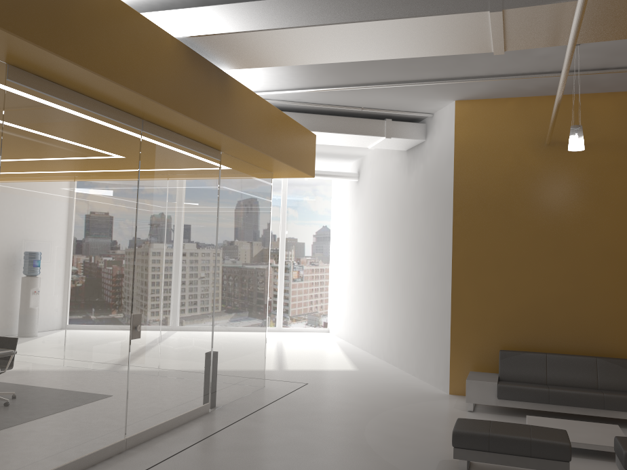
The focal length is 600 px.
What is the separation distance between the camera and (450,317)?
361 inches

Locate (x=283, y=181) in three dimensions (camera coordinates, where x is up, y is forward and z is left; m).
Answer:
(1.51, 16.90, 0.83)

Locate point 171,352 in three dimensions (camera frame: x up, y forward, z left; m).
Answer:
(-1.30, 6.67, 1.57)

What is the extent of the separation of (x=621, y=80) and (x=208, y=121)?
5.61 meters

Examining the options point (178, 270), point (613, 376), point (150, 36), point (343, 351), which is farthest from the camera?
point (343, 351)

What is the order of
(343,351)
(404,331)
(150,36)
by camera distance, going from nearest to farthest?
(150,36)
(404,331)
(343,351)

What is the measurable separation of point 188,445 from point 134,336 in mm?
1244

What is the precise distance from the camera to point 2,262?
175 inches

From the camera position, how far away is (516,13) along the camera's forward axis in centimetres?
499

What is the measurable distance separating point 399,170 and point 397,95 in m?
2.73

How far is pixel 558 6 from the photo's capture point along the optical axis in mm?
4842

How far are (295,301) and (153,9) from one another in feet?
37.5

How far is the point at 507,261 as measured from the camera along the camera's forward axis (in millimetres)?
8947

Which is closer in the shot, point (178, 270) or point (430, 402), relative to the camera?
point (178, 270)

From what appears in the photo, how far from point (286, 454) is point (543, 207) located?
5309 millimetres

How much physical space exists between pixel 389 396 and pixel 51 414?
513 cm

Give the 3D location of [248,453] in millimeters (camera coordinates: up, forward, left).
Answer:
(-2150, 5945, 645)

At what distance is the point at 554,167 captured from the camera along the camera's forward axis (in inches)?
347

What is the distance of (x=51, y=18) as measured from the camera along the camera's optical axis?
4.17 metres

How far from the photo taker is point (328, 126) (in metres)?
10.1

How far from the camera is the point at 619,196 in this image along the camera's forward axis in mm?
8515

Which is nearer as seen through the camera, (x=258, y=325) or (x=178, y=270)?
(x=178, y=270)

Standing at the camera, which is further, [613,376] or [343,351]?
[343,351]
